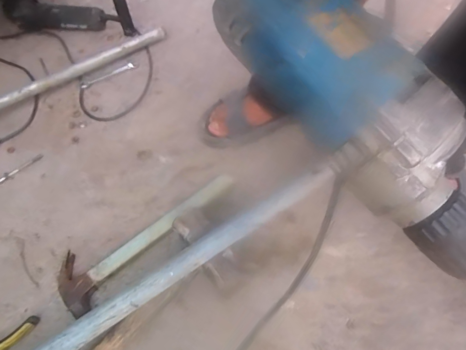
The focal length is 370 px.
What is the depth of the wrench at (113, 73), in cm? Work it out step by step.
Opposite edges: (79, 86), (135, 64)
Real span across the line of sight ≈ 14.3 cm
Span in pixels = sqrt((135 - 79)^2 + (86 - 64)^2) = 60 px
Distance from the camera = focal length * real span / span in pixels = 370 * 14.3 / 60 = 88.2 cm
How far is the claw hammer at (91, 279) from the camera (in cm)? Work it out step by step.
Opposite edges: (70, 313), (227, 175)
Real span across the line of sight ≈ 35.3 cm
Span in pixels = sqrt((227 - 70)^2 + (313 - 175)^2) = 209 px
Distance from the camera = focal length * real span / span in pixels = 370 * 35.3 / 209 = 62.5 cm
